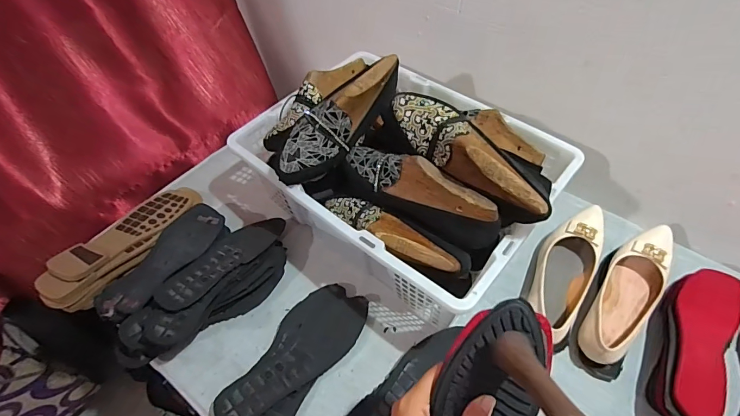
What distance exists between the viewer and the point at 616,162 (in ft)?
2.25

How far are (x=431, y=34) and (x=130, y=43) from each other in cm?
59.5

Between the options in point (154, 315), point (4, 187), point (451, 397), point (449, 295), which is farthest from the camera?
point (4, 187)

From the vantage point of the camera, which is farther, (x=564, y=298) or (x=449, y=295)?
(x=564, y=298)

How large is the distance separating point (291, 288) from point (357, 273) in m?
0.11

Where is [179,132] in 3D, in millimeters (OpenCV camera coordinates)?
(-428, -169, 900)

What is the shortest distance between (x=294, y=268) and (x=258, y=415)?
23.9 cm

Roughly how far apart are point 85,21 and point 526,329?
88.4cm

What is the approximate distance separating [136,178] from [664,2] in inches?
37.99

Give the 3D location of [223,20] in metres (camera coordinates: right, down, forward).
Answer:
(-0.340, -0.434, 0.928)

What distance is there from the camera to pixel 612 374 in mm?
571

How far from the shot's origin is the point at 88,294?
0.63m

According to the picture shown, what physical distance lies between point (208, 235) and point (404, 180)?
0.36 meters

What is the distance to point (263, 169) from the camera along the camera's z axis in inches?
24.33

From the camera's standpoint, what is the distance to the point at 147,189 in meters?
0.90

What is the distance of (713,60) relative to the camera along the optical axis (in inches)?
20.44

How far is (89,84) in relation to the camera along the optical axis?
2.518ft

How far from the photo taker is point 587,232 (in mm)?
647

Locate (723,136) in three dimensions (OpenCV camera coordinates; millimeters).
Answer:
(503, -102, 571)

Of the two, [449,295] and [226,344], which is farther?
[226,344]

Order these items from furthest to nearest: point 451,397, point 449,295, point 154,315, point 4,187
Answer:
point 4,187 → point 154,315 → point 449,295 → point 451,397

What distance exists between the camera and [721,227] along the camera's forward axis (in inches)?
25.47

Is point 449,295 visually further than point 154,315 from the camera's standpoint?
No
